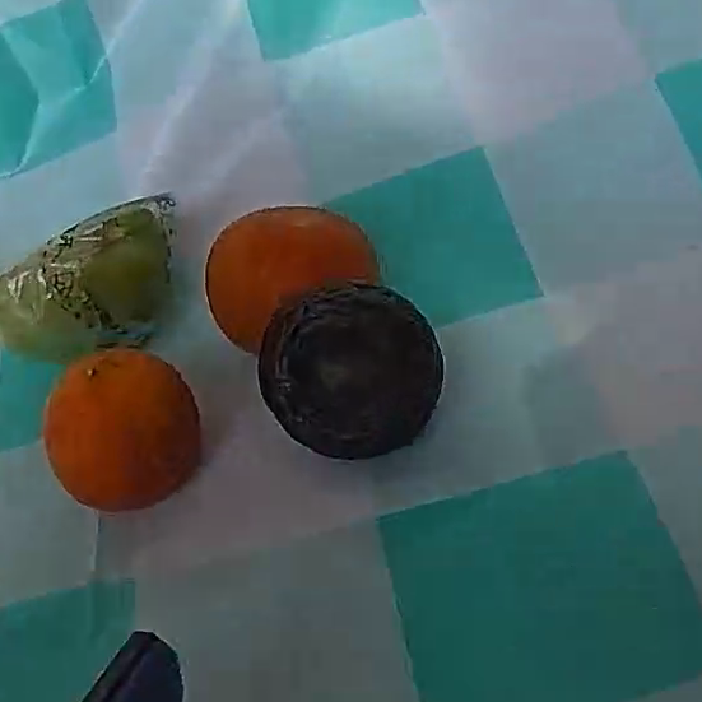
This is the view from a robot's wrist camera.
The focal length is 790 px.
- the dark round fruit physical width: 1.6 in
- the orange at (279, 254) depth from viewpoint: 7.1 in
